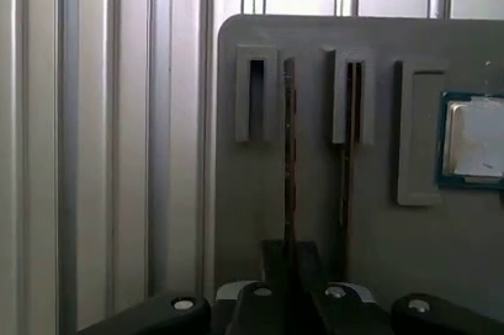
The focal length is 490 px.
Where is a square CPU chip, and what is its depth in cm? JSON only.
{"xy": [483, 129], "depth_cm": 18.7}
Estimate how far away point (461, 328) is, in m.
0.103
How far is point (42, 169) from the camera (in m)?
0.210
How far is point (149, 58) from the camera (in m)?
0.207
